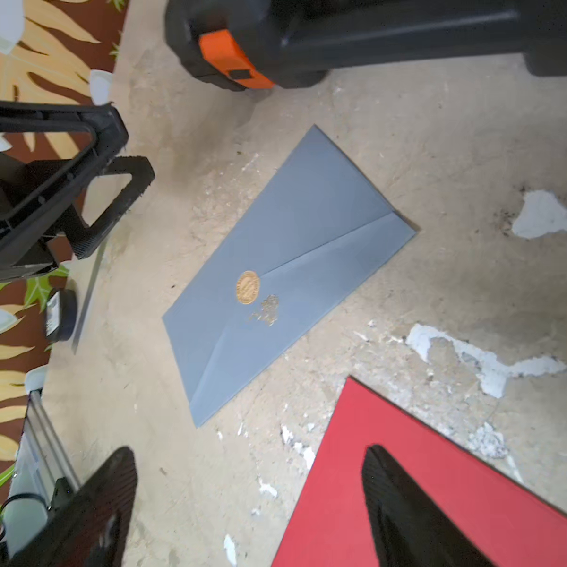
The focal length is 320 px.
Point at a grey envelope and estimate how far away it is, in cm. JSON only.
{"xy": [319, 231], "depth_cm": 21.5}
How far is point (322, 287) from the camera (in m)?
0.21
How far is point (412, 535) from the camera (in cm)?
6.8
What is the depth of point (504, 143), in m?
0.15
